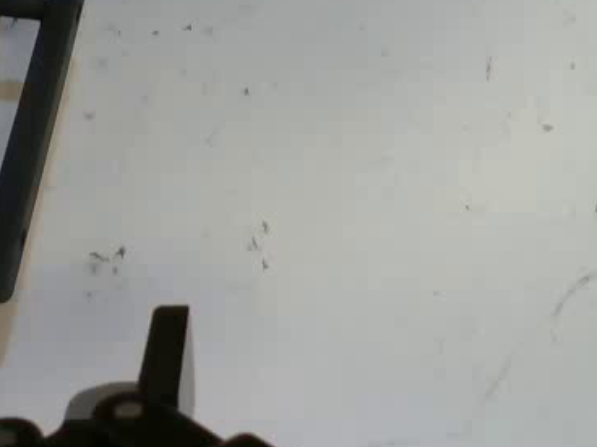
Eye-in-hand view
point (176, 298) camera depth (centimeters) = 44.9
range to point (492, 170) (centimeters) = 49.8
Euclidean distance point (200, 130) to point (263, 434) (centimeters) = 16.3
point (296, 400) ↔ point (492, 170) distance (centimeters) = 15.8
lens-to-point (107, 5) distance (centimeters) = 54.3
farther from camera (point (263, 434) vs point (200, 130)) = point (200, 130)
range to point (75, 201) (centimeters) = 47.4
